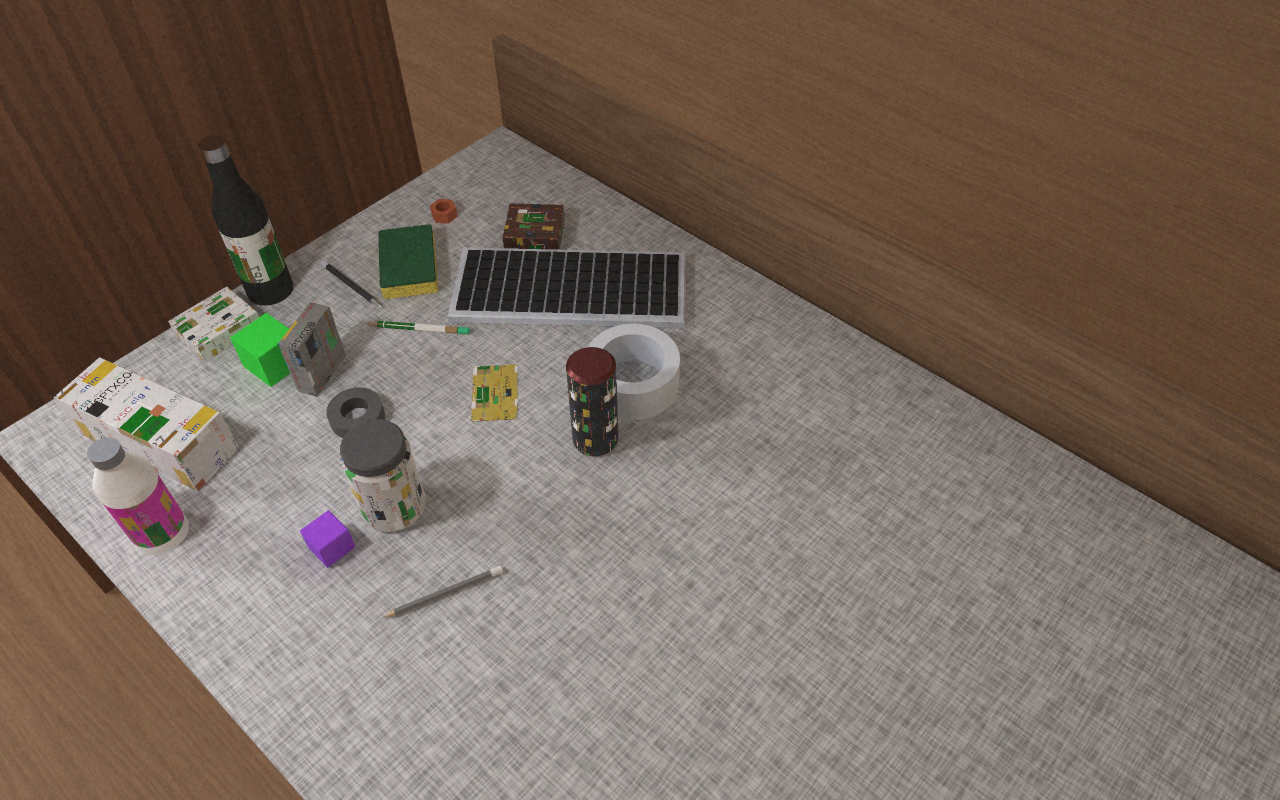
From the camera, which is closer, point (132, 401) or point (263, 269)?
point (132, 401)

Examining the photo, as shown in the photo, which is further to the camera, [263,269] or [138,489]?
[263,269]

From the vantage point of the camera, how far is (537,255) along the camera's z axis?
4.370ft

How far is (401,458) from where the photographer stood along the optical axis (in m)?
1.003

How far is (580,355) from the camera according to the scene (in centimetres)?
105.6

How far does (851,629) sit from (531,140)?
2.976 feet

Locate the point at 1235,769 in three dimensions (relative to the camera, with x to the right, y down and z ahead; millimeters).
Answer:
(544, 337, 909)

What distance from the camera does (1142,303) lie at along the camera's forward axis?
224.3 cm

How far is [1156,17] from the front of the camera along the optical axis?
3.018 m

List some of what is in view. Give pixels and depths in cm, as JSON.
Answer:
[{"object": "pencil", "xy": [420, 327], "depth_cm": 125.7}]

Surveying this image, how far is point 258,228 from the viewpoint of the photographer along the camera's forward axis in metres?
1.209

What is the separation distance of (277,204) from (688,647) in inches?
41.95

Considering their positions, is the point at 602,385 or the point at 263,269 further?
the point at 263,269

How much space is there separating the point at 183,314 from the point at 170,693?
76.3 centimetres

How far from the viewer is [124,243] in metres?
1.454

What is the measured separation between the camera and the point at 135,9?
1292mm

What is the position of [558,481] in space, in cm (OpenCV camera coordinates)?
(-9.1, 9.1, 111.5)

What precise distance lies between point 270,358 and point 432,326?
0.197 m
